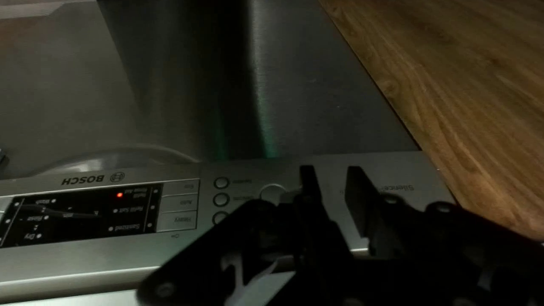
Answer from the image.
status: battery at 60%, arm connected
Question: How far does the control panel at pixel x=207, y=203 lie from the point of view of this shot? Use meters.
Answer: 0.244 m.

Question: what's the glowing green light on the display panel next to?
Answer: the glowing light is red, not green

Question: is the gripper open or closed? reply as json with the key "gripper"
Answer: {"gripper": "open"}

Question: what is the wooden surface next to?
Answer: the wooden surface is next to the silver bosch appliance.

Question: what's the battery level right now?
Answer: the battery is at 60%.

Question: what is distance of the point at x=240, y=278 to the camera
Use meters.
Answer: 0.104 m.

